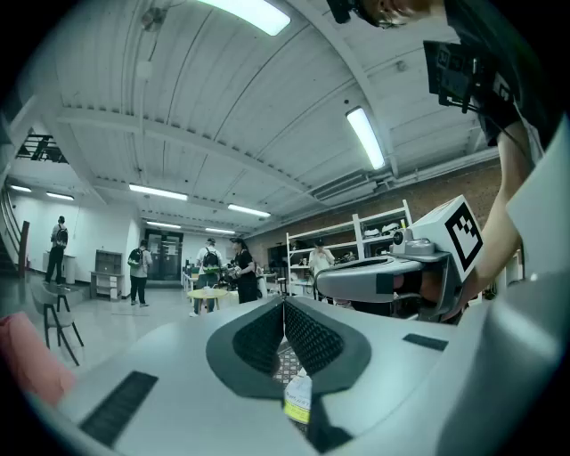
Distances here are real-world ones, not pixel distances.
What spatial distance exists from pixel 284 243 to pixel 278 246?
24.3 cm

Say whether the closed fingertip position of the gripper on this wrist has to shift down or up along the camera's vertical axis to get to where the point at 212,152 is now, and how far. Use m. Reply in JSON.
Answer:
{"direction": "up", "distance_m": 1.228}

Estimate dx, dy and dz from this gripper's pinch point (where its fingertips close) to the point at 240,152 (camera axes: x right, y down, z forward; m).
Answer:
(-0.753, -1.360, 1.934)

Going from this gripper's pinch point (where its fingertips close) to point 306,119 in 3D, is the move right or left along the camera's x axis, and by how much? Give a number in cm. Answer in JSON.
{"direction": "right", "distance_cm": 31.5}

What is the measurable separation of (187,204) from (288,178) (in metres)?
3.165

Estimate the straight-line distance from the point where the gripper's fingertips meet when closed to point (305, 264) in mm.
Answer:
3474

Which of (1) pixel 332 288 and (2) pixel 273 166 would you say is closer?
(1) pixel 332 288

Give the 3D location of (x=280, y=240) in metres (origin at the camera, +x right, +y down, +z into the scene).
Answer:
(-0.129, 0.442, 4.871)

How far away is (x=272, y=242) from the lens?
16.726 ft

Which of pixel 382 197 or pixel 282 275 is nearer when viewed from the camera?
pixel 382 197

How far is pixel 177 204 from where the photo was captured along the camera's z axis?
3463mm

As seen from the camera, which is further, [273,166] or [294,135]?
[273,166]

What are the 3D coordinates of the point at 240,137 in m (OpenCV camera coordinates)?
(-0.654, -1.403, 1.762)

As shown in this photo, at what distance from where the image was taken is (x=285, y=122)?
157.9 cm

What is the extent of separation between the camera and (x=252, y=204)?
13.238 feet

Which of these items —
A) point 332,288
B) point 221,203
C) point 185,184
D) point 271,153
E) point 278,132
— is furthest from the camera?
point 221,203

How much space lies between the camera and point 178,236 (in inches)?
196.31

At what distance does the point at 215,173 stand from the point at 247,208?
123.5 centimetres

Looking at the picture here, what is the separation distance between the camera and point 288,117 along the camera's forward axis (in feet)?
4.910

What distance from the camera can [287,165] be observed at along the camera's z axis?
8.096ft

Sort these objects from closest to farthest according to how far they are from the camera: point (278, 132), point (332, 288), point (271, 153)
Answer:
point (332, 288) → point (278, 132) → point (271, 153)

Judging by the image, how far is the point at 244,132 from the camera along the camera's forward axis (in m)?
1.680

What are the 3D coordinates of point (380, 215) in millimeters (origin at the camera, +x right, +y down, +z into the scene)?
(1869, -250, 2235)

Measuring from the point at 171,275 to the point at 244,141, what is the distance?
6173 millimetres

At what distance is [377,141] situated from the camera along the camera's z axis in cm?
136.9

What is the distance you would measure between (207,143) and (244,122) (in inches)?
25.56

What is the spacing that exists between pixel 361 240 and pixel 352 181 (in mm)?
1284
